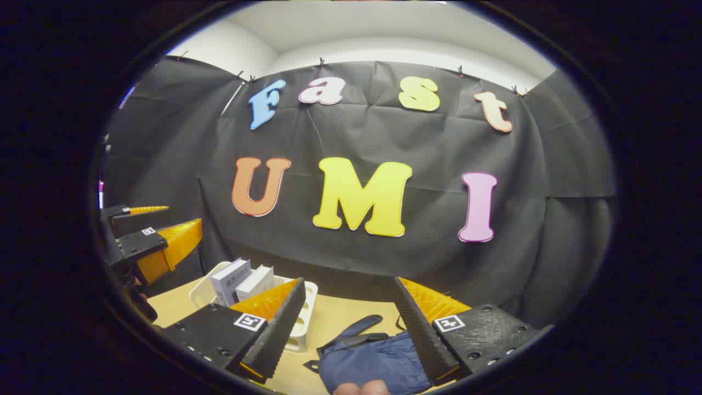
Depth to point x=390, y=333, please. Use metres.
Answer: ~0.472 m
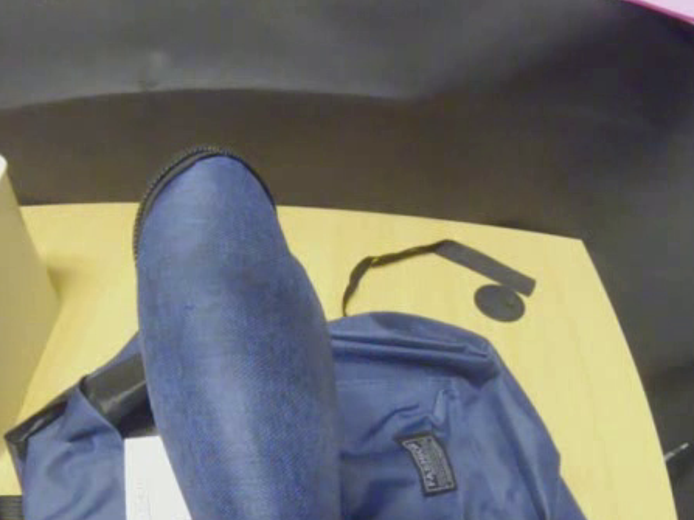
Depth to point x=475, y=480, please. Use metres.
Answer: ~0.306 m
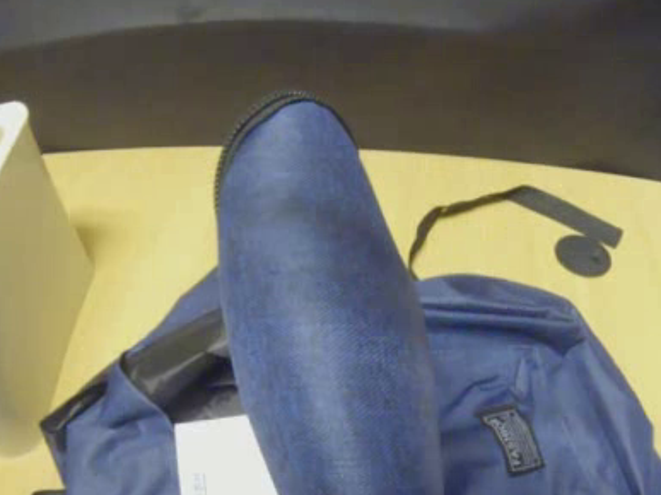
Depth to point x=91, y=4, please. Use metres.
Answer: ~0.483 m
